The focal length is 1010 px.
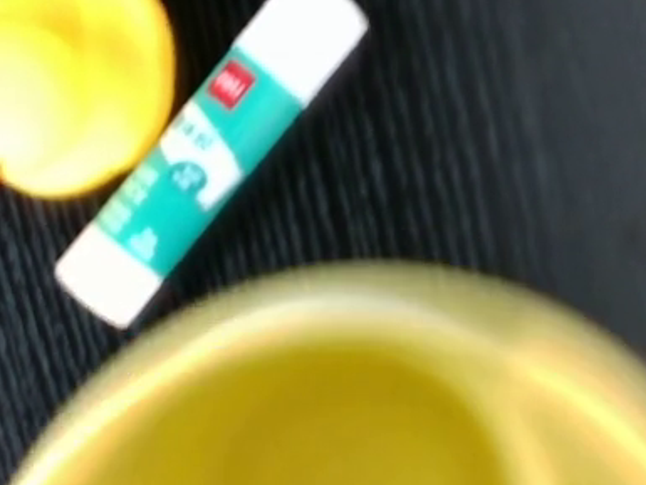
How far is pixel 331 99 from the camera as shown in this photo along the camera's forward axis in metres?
0.273

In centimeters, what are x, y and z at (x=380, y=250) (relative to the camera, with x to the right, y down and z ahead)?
(1.5, 0.2, 27.2)

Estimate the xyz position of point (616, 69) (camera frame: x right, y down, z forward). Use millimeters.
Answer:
(77, -46, 277)

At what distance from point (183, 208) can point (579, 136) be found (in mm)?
107

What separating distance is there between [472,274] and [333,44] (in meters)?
0.071

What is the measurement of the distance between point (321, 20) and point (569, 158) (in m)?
0.075

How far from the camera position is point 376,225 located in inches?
10.75

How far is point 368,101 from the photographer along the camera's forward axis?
27.4cm

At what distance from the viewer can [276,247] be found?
0.891 ft

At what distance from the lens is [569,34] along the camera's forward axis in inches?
10.92

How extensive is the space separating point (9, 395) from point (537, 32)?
0.172 metres

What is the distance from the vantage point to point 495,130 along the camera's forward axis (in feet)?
0.906

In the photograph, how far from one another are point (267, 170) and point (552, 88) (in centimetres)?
7.9

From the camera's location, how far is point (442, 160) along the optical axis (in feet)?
0.903

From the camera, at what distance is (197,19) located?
0.899 feet

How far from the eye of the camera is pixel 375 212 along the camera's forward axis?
0.273 metres

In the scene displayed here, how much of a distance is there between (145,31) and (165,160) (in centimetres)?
3.3

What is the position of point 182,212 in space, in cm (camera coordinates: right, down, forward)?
(-3.6, -0.8, 25.9)
